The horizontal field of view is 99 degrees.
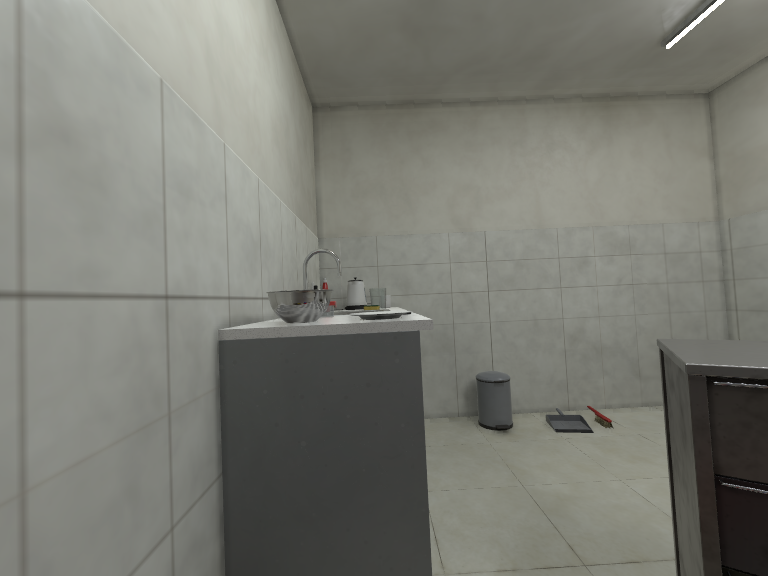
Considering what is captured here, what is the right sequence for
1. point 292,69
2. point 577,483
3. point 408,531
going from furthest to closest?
point 292,69 → point 577,483 → point 408,531

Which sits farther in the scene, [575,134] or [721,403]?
[575,134]

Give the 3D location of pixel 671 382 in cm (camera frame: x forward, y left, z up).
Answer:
(97.3, -85.1, -28.0)

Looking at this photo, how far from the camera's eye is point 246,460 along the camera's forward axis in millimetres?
932

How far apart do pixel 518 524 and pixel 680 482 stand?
26.96 inches

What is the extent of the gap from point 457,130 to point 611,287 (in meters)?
1.82

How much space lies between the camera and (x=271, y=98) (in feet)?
5.25

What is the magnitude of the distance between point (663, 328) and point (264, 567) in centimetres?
322.0

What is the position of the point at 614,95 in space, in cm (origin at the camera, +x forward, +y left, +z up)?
(277.1, -194.2, 162.2)

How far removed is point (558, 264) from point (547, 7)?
67.51 inches

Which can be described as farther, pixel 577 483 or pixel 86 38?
pixel 577 483

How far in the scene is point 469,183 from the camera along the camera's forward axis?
107.61 inches

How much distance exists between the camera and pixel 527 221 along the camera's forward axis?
8.958 feet

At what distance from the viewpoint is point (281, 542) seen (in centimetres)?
92.6

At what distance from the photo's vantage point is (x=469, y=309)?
2.69 m

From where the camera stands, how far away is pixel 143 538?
62.3 cm

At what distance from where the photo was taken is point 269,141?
1.54 m

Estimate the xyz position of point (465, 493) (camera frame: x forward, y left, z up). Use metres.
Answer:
(1.623, -0.402, -1.014)

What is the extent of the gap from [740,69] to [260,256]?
3.76 meters

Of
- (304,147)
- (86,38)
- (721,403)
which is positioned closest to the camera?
(86,38)

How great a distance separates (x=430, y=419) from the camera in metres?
2.63

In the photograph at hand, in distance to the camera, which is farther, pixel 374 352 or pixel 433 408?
pixel 433 408

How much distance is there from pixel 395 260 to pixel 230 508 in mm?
2027
